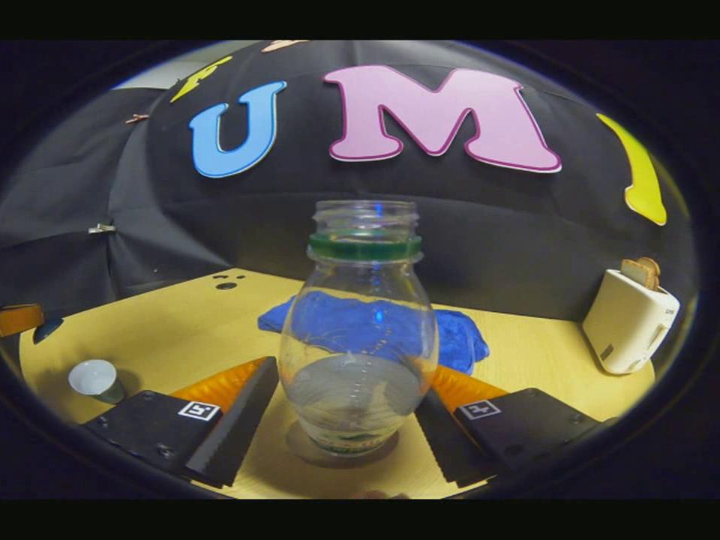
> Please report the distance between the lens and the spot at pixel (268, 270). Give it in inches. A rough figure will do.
Close to 24 inches.
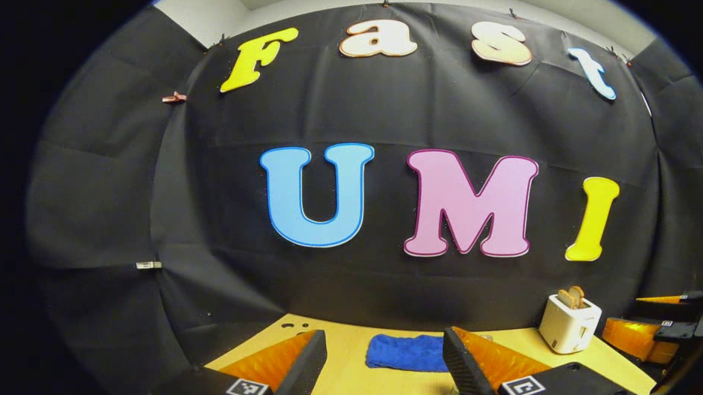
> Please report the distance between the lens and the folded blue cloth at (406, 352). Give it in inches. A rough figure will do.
Close to 20 inches.
